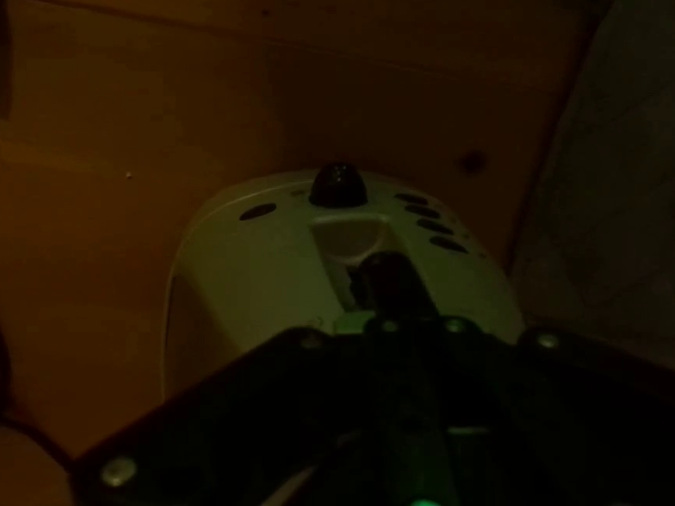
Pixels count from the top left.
How wide is the black dial @ x=338, y=186 where the fingers would close on it? Answer in mm.
24 millimeters.
